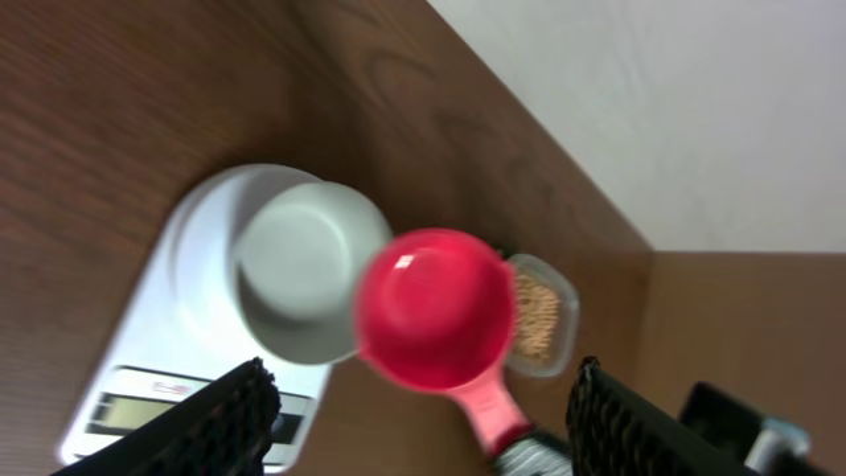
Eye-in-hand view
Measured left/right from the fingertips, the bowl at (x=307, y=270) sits 9 centimetres left.
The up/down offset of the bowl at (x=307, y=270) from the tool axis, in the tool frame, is 9 centimetres down.
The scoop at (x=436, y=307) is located 8 centimetres from the end effector's fingertips.
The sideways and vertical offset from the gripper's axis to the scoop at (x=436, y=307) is 1 centimetre right and 3 centimetres down.
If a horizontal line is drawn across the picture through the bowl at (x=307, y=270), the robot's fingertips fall below it.
